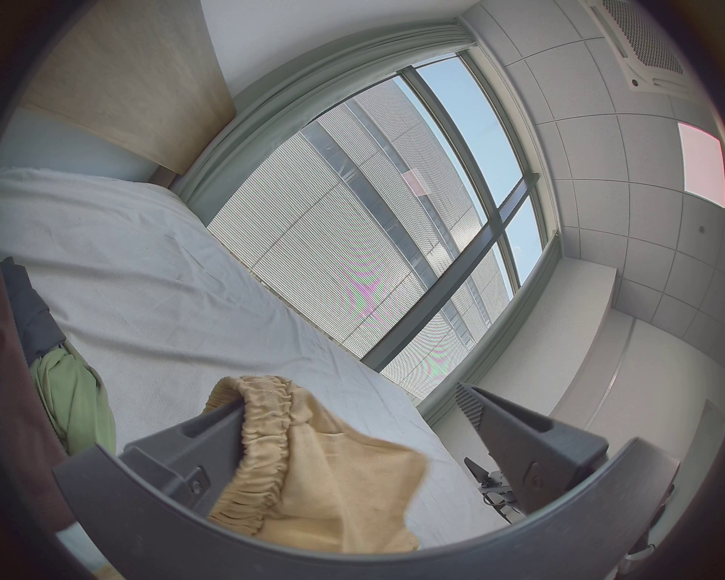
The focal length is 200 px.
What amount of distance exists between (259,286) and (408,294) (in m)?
0.996

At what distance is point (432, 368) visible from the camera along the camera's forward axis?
1.600 metres

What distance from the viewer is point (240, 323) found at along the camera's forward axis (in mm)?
479

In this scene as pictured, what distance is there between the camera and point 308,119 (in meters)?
0.729

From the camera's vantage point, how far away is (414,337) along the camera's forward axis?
1363 millimetres

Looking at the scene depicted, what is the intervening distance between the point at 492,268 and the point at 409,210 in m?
1.029

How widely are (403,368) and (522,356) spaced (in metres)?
1.319

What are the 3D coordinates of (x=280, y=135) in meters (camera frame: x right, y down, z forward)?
(-0.374, -0.705, 0.705)

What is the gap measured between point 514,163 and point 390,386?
247.8cm

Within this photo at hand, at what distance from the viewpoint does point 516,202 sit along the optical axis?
1.465 metres

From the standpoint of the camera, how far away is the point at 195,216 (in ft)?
2.251

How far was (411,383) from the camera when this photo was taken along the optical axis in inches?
60.72

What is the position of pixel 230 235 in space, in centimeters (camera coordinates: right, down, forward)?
(-67.7, -28.4, 87.0)

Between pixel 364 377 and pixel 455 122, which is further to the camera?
pixel 455 122

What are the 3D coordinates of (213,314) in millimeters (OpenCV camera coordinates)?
(-360, 58, 401)

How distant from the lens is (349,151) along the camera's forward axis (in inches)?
39.04

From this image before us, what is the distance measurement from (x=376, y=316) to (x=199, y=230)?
113.4 centimetres

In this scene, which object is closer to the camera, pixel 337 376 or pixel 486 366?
pixel 337 376

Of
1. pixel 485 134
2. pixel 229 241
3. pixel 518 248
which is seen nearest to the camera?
pixel 229 241

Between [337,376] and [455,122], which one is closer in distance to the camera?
[337,376]

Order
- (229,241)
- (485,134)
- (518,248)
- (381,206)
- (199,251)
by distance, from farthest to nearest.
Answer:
(518,248) > (485,134) > (381,206) > (229,241) > (199,251)

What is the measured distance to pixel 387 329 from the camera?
4.665 feet

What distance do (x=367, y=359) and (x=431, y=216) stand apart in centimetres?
114.3
